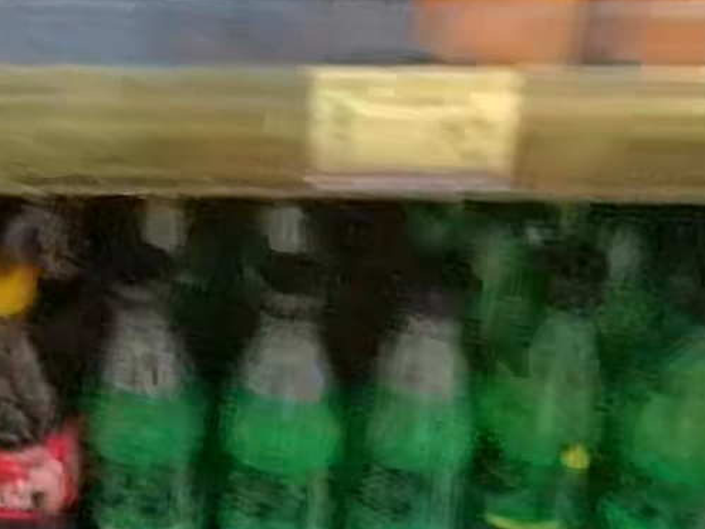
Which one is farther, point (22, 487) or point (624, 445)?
point (624, 445)

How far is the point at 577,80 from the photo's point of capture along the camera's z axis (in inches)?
13.23

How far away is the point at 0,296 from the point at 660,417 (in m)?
0.304

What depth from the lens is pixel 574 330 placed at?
1.529ft

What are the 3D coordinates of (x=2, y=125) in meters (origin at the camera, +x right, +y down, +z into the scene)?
(-0.117, -0.046, 0.311)

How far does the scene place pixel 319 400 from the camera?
1.455ft

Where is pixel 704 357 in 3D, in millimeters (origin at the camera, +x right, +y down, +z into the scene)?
(155, 41, 468)

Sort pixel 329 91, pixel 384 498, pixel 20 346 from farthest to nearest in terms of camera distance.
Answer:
pixel 384 498 > pixel 20 346 > pixel 329 91

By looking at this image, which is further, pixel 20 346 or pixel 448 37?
pixel 20 346

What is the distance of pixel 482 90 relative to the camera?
0.321 meters

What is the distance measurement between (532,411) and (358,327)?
9.6 centimetres

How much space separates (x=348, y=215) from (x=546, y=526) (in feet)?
0.633

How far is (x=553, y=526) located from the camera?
1.662ft

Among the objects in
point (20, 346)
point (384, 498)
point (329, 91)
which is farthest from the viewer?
point (384, 498)

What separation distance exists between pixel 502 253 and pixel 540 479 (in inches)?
4.56

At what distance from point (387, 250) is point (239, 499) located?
0.138 metres

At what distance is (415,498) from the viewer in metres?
0.474

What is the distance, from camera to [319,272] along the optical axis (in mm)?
435

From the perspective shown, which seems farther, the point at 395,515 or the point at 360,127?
the point at 395,515

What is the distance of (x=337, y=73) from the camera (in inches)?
12.34

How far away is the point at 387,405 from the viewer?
1.482 feet

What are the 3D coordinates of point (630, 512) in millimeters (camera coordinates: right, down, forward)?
(129, 117, 497)

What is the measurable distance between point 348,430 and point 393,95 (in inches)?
7.35
